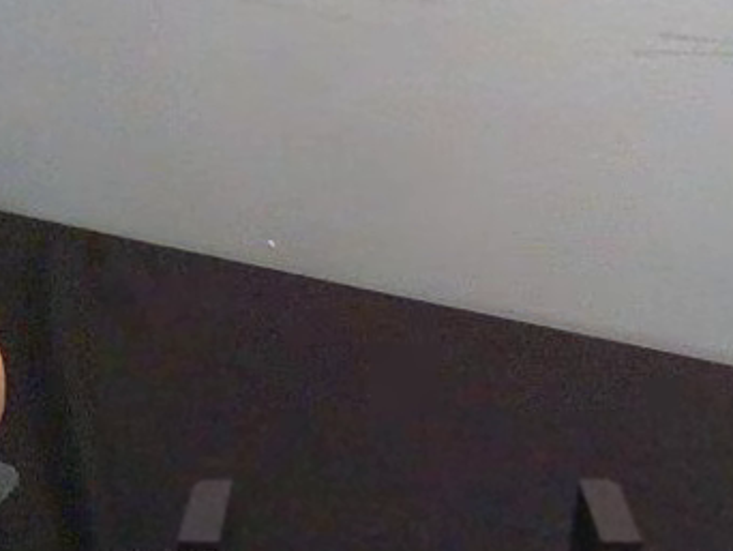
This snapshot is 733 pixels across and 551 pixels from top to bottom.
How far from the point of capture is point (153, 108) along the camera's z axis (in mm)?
452

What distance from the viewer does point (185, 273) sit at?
45.2 centimetres

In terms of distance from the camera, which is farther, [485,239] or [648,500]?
[485,239]

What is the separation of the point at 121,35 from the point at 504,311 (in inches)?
9.71

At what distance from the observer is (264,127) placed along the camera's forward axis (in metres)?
0.43

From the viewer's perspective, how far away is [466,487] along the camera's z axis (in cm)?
33.6

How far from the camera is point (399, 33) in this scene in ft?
1.25

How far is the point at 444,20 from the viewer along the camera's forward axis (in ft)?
1.22

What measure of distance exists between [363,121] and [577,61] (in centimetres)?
10.7

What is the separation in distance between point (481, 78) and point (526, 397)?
14.4 centimetres

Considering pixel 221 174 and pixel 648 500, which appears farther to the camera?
pixel 221 174

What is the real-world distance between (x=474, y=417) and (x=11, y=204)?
0.33 meters

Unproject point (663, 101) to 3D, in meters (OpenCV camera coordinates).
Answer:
(0.126, -0.074, 0.354)

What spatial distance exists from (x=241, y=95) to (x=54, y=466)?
19.9 centimetres

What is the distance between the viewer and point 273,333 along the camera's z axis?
16.14 inches

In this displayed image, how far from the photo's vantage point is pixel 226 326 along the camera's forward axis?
0.41m

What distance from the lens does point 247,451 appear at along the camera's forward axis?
353mm

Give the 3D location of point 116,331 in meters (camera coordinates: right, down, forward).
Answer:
(-0.122, 0.027, 0.413)

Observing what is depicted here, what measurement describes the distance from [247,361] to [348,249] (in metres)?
0.09

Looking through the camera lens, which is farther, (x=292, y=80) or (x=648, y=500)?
(x=292, y=80)

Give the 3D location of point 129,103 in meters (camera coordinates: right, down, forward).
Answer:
(-0.129, -0.094, 0.457)
